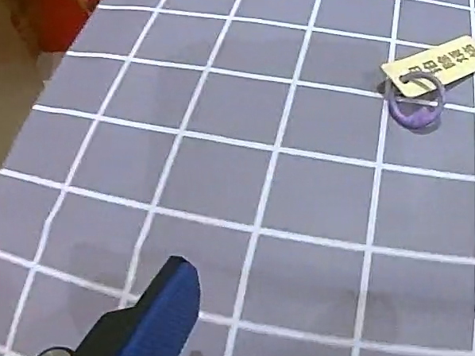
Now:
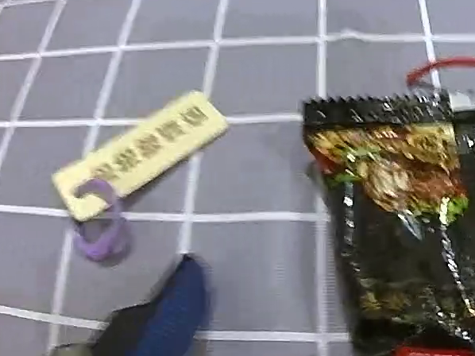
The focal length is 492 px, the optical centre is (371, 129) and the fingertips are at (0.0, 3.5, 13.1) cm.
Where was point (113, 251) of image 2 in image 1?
[426, 124]
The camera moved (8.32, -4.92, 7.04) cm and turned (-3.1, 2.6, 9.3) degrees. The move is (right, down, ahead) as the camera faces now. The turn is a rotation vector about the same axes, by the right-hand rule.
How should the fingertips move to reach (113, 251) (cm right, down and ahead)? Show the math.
Same point in image 1: (426, 124)
Lens distortion: too large to triangulate
Depth by eye: about 12.0 cm
Right of the camera: about -7.2 cm
Down from the camera: about 3.4 cm
From the fingertips = (right, down, depth) - fingertips = (-7.2, 3.4, 12.0) - (0.0, 3.5, 13.1) = (-7.2, -0.1, -1.1) cm
Between the fingers? no
